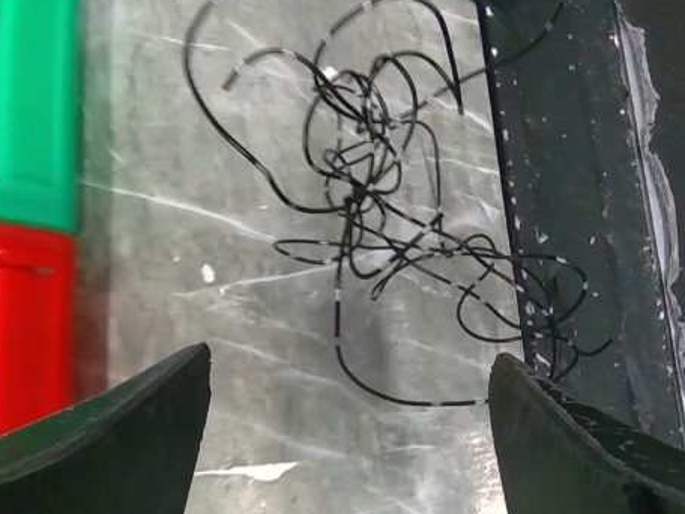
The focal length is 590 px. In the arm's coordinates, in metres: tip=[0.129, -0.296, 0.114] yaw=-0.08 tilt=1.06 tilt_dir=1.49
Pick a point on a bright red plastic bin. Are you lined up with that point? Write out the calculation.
Bright red plastic bin: at (15, 269)
Spot straight below the gripper: (356, 379)
Offset right in the image ≈ -0.124 m
Offset up in the image ≈ 0.035 m
Image right, in the arm's axes = (cos(yaw), sin(yaw)) = (cos(-0.08), sin(-0.08)) = (0.997, -0.080)
Image up, in the arm's axes = (-sin(yaw), cos(yaw)) = (0.080, 0.997)
Move = offset right * image right + offset up * image up = -0.124 * (0.997, -0.080) + 0.035 * (0.080, 0.997) = (-0.121, 0.045) m
Target = tip + move = (0.129, -0.296) + (-0.121, 0.045) = (0.008, -0.251) m
Length of the move = sqrt((-0.121)^2 + 0.045^2) = 0.129 m
Lined up (within 0.02 m)? 0.129 >= 0.02, so no
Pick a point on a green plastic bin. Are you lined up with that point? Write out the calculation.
Green plastic bin: at (8, 133)
Spot straight below the gripper: (356, 379)
Offset right in the image ≈ -0.130 m
Offset up in the image ≈ 0.086 m
Image right, in the arm's axes = (cos(yaw), sin(yaw)) = (cos(-0.08), sin(-0.08)) = (0.997, -0.080)
Image up, in the arm's axes = (-sin(yaw), cos(yaw)) = (0.080, 0.997)
Move = offset right * image right + offset up * image up = -0.130 * (0.997, -0.080) + 0.086 * (0.080, 0.997) = (-0.123, 0.096) m
Target = tip + move = (0.129, -0.296) + (-0.123, 0.096) = (0.006, -0.200) m
Length of the move = sqrt((-0.123)^2 + 0.096^2) = 0.156 m
Lined up (within 0.02 m)? 0.156 >= 0.02, so no
